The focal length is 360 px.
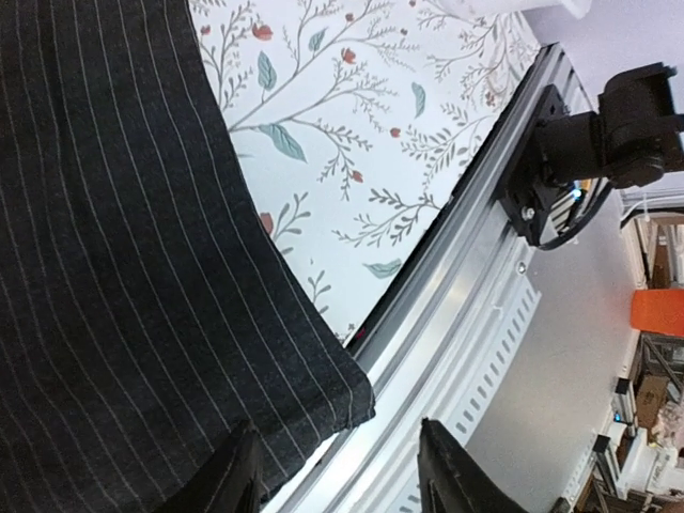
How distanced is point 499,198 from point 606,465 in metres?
0.57

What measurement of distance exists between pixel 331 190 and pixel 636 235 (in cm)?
65.5

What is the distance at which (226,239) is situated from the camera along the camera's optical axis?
0.16 metres

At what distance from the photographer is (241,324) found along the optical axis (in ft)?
0.53

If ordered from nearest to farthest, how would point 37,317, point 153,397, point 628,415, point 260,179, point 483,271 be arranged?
point 37,317 → point 153,397 → point 260,179 → point 483,271 → point 628,415

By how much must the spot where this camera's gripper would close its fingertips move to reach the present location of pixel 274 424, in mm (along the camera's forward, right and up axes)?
(57, -30, -27)

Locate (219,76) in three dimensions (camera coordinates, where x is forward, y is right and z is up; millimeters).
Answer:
(163, -60, 89)

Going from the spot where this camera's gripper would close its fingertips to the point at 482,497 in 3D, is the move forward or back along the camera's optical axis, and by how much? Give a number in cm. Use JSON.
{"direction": "back", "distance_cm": 3.8}

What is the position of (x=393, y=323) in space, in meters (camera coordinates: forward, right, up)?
(0.217, 0.033, -0.043)

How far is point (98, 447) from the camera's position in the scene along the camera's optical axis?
12.2 cm

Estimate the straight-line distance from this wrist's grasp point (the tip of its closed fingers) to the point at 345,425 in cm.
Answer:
8.6

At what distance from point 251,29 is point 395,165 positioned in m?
0.12

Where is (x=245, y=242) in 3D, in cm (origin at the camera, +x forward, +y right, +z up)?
(16.6, -4.4, 0.5)

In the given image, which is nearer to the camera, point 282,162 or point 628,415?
point 282,162

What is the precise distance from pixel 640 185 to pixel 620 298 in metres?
0.34

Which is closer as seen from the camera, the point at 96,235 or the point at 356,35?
the point at 96,235

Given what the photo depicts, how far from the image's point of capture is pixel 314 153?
0.627ft

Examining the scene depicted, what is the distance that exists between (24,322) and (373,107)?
0.22 meters

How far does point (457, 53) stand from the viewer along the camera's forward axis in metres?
0.26

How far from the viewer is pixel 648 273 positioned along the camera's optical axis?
23.18 inches

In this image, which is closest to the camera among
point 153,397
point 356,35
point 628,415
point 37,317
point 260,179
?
point 37,317

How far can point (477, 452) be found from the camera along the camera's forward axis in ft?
0.85

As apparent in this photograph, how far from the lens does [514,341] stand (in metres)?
0.28

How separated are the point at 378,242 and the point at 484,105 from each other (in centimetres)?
16.5

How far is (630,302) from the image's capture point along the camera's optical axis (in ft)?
1.64

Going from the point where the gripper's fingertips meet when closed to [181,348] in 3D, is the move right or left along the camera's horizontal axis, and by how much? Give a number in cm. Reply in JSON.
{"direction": "left", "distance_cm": 7.0}

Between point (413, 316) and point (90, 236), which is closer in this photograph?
point (90, 236)
